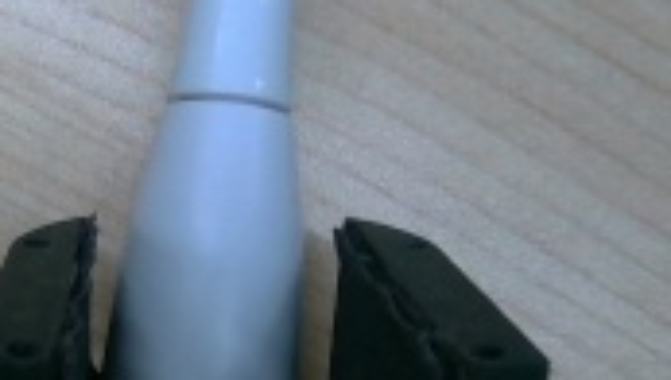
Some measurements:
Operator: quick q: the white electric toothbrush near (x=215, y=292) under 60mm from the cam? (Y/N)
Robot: N
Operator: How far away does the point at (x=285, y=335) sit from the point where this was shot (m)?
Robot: 0.090m
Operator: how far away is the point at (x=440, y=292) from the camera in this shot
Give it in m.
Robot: 0.084m
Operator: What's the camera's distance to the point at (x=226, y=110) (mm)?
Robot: 91mm
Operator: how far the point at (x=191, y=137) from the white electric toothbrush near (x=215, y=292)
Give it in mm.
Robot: 17mm
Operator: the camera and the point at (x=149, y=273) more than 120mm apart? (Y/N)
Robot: N
